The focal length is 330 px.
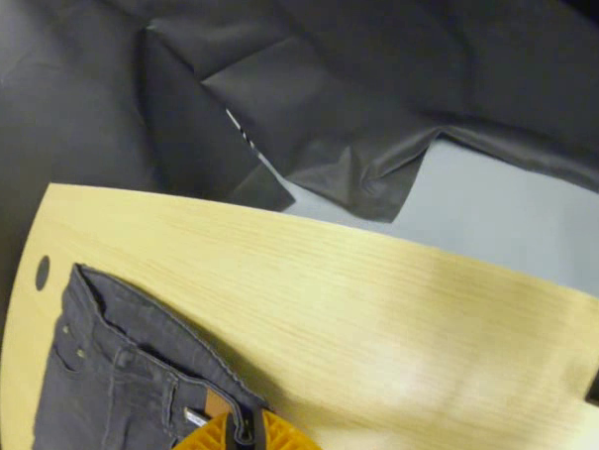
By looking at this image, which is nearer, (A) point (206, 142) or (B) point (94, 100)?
(B) point (94, 100)

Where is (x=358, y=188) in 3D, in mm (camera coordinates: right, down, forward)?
(174, -123, 917)

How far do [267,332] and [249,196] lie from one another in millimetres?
811

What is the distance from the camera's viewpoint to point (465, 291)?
131 mm

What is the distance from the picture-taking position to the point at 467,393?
110 millimetres

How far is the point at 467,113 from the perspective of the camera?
0.68 m

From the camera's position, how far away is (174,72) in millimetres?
565

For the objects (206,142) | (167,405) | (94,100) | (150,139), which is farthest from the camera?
(206,142)

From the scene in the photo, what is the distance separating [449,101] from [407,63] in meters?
0.15

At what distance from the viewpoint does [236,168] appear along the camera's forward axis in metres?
0.85

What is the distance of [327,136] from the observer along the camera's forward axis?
0.82 m

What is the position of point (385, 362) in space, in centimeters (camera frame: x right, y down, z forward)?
(4.3, 7.0, 13.2)

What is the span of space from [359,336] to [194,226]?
0.14 metres

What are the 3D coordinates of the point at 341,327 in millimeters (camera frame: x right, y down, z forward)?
(22, 56, 148)

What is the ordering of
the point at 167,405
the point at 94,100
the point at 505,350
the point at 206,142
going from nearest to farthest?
the point at 505,350
the point at 167,405
the point at 94,100
the point at 206,142

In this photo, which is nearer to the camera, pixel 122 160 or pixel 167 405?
pixel 167 405

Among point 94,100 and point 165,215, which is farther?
point 94,100

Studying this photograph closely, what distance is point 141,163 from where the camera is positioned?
543 millimetres

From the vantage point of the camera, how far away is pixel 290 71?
64.0cm

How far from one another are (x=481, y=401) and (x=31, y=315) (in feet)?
1.56

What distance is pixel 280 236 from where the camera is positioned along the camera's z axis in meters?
0.18

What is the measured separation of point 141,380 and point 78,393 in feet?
0.36

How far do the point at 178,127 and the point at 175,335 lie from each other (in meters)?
0.59
